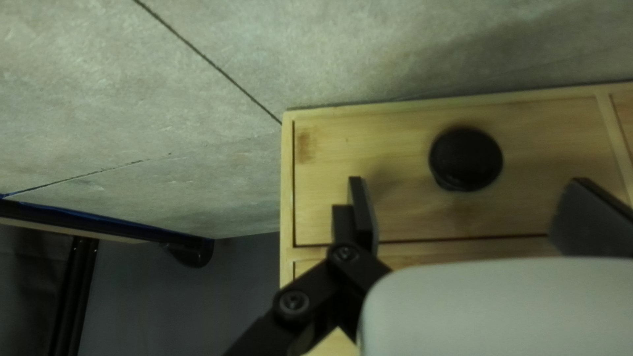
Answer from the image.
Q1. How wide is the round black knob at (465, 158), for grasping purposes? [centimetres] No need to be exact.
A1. 3 centimetres

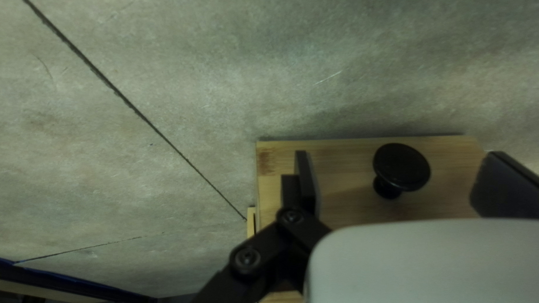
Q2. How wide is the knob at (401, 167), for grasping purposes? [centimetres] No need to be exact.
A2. 3 centimetres

